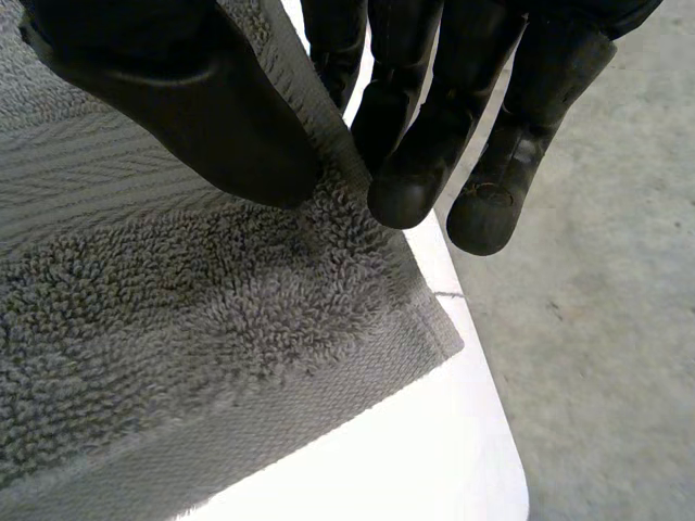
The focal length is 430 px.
Query: What's the distance to point <592, 370> from the camera position? I need it in cm. Tell me briefly.
Result: The camera is 53.8 cm from point <592, 370>.
Query: What's the distance to point <465, 312> from the camera position? I need it in cm. Tell me briefly.
Result: The camera is 59.9 cm from point <465, 312>.
Query: What's the distance to point <503, 477> from the camera position? I need it in cm. Tell me briefly.
Result: The camera is 51.0 cm from point <503, 477>.
Query: What's the distance to point <670, 233> from the camera position? I need it in cm. Tell me briefly.
Result: The camera is 48.8 cm from point <670, 233>.
Query: What's the distance to point <433, 415> from the camera position? I need it in cm. Tell me briefly.
Result: The camera is 40.2 cm from point <433, 415>.
Query: What's the distance to point <480, 327> from the camera position? I need it in cm. Tell me briefly.
Result: The camera is 60.4 cm from point <480, 327>.
Query: Guess how far point <590, 292> is from the lens. I need it in cm. Tell me briefly.
Result: I'd estimate 53.3 cm.
Query: Estimate the distance that separates point <592, 370> and point <480, 327>. I need it in cm. Tell me briefly.
Result: Straight line: 14.6 cm.
